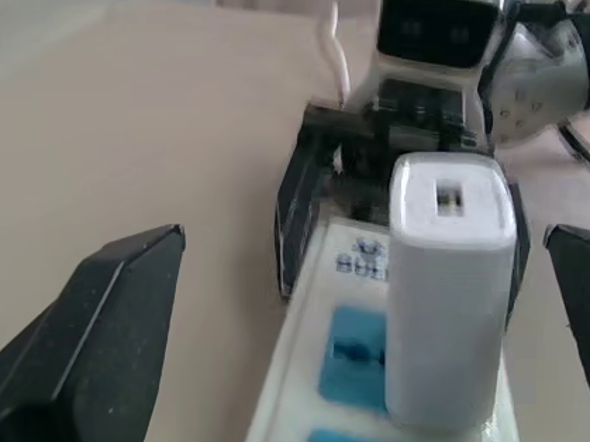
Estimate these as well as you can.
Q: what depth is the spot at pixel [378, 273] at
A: 6.6in
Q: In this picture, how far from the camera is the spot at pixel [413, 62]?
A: 8.0in
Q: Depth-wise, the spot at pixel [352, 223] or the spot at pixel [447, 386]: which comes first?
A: the spot at pixel [447, 386]
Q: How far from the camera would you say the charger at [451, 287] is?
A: 3.9in
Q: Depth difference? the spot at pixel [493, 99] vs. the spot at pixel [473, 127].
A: 2.9in
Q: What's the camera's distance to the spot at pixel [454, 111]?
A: 8.2in
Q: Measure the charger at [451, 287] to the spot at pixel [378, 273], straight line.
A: 2.7in
